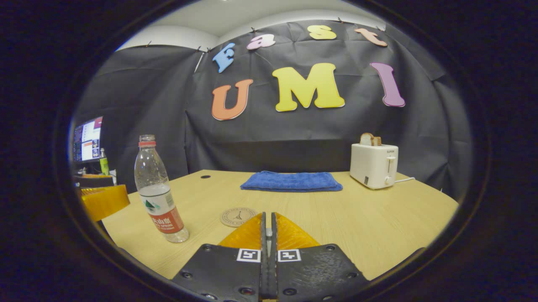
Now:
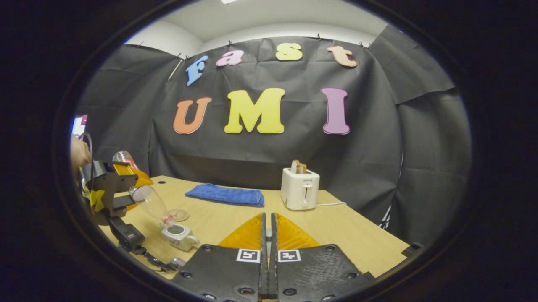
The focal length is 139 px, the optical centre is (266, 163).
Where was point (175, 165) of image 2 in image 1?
[219, 156]
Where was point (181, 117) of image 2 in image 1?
[220, 103]
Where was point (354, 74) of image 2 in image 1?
[390, 52]
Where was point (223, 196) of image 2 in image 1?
[292, 181]
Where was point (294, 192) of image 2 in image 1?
[377, 166]
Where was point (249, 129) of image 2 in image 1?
[305, 105]
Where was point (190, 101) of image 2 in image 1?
[227, 86]
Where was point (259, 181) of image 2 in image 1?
[323, 163]
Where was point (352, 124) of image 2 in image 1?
[405, 98]
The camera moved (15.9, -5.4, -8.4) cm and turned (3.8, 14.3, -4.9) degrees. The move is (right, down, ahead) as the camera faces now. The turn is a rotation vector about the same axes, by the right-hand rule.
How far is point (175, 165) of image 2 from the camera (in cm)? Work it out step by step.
In image 1: (219, 156)
Lens distortion: too large to triangulate
Depth by eye ≈ 86.4 cm
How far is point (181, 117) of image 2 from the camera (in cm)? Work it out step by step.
In image 1: (220, 103)
Lens distortion: too large to triangulate
Depth by eye ≈ 81.2 cm
